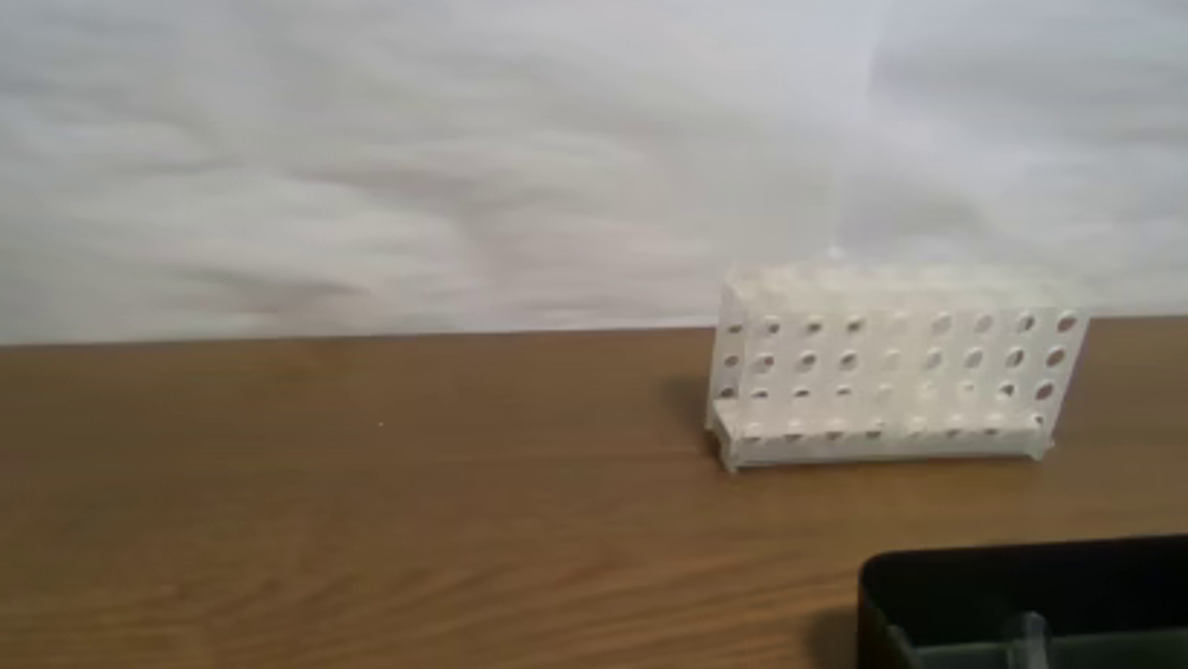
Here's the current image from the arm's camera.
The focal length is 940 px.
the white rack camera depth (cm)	46
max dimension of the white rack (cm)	18
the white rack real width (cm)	10
